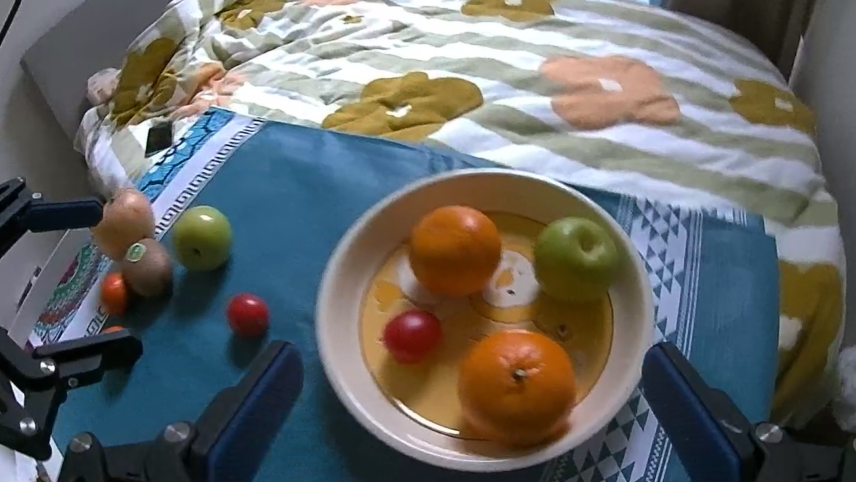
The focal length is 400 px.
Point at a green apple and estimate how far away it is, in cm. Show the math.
Location: (576, 258)
Endpoints: (539, 232), (608, 287)
Apparent span = sqrt((608 - 539)**2 + (287 - 232)**2) = 88 px
Physical span ~ 5.2 cm
Depth = focal length * physical span / apparent span = 400 * 5.2 / 88 = 23.6 cm
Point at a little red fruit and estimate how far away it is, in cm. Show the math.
Location: (412, 336)
Endpoints: (391, 354), (435, 316)
Apparent span = sqrt((435 - 391)**2 + (354 - 316)**2) = 58 px
Physical span ~ 3.4 cm
Depth = focal length * physical span / apparent span = 400 * 3.4 / 58 = 23.4 cm
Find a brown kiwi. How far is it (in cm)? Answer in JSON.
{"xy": [150, 267], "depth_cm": 25.8}
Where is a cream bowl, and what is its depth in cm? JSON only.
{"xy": [338, 361], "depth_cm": 21.0}
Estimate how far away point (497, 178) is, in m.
0.288
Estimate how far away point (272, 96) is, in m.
0.819
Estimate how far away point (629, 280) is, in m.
0.235
